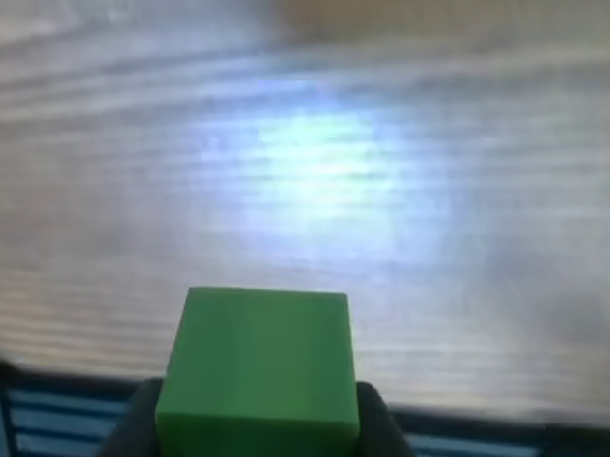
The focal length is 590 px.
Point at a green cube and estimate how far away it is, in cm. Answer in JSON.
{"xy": [255, 409], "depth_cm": 7.6}
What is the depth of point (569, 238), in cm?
28.3
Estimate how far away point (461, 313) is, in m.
0.307
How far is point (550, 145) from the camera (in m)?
0.266
